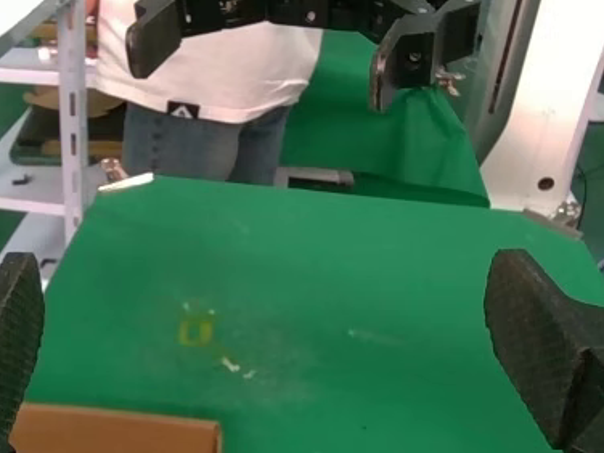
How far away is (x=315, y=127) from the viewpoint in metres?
1.425

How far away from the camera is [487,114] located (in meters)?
1.958

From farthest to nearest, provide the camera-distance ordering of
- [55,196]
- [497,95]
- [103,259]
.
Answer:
[497,95], [55,196], [103,259]

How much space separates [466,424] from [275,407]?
0.166m

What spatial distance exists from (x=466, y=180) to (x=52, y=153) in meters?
1.044

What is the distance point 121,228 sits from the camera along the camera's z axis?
2.639 feet

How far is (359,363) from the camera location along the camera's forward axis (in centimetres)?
67.1

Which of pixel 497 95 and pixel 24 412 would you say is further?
pixel 497 95

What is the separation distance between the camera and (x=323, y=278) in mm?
774

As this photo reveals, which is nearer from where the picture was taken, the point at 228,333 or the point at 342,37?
the point at 228,333

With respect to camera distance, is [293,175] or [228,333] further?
[293,175]

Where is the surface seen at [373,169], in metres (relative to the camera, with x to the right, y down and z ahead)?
(0.141, -0.116, 1.461)

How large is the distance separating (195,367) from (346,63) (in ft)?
2.973

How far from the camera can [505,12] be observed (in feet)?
6.089

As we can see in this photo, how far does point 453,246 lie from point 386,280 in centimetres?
11.8

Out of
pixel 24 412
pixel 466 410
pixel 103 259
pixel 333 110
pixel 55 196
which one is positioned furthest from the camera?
pixel 55 196

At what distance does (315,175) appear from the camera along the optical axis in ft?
4.839

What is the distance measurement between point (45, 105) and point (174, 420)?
165.3cm

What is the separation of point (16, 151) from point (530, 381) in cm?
181.6

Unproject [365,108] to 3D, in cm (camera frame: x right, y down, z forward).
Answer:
(12.0, -23.2, 140.2)

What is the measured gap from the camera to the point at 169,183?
0.899 metres

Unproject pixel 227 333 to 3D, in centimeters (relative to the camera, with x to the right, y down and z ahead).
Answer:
(-7.4, 10.5, 68.2)

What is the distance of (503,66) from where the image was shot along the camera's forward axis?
1888mm
